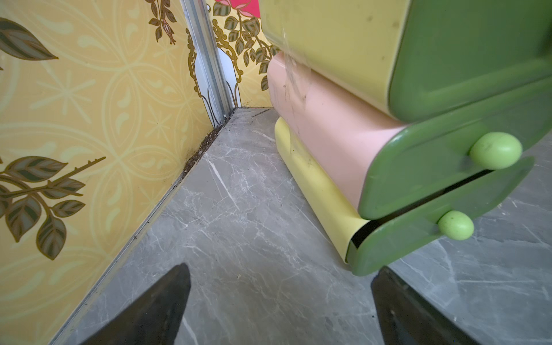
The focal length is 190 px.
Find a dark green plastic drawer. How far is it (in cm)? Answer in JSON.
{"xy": [411, 230], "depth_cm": 16.1}
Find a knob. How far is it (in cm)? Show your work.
Pixel: (455, 224)
Opposite edges: (448, 237), (464, 214)
Span in pixels = √((464 - 448)² + (237 - 214)²) = 28 px
Actual span ≈ 2.3 cm
Depth = focal length · actual span / span in pixels = 190 · 2.3 / 28 = 15.6 cm
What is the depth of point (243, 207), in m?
0.266
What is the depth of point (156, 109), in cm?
34.2
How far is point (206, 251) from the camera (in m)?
0.226
